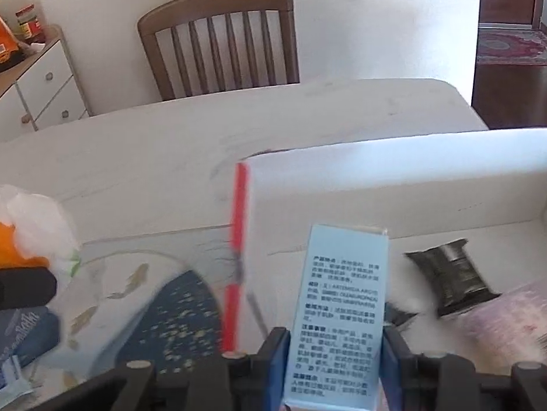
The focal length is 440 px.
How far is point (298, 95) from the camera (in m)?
0.615
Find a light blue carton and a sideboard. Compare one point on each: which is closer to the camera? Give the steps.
Light blue carton: at (339, 314), depth ~ 13.6 cm
Sideboard: at (24, 92), depth ~ 90.1 cm
Compare the depths: 13.6 < 90.1
Closer to the camera: light blue carton
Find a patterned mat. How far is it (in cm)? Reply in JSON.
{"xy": [170, 320], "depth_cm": 36.4}
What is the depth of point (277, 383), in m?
0.111
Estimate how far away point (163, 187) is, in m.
0.494
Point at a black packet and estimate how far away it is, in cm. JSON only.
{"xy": [453, 273], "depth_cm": 33.6}
